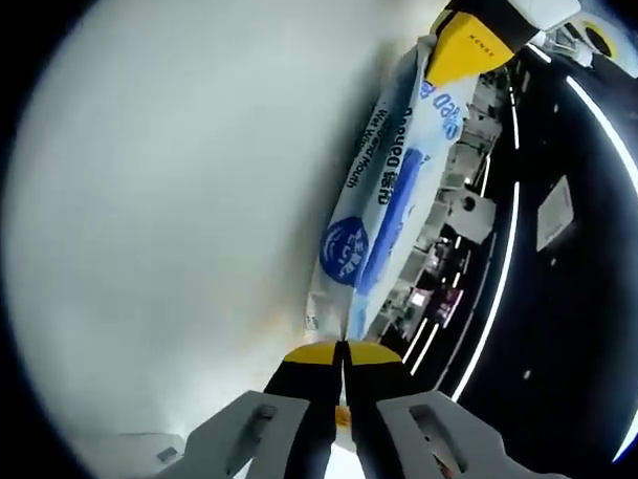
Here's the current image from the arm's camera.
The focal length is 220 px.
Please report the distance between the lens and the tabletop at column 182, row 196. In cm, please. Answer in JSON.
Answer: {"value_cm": 5.2}
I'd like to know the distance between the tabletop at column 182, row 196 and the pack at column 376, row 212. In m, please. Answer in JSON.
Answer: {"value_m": 0.081}
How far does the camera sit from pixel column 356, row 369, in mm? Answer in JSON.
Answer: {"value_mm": 75}
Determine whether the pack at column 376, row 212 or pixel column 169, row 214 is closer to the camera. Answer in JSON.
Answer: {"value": "pixel column 169, row 214"}
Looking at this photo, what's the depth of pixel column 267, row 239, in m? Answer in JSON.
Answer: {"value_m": 0.093}
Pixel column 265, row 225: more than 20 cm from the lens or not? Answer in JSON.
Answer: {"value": false}
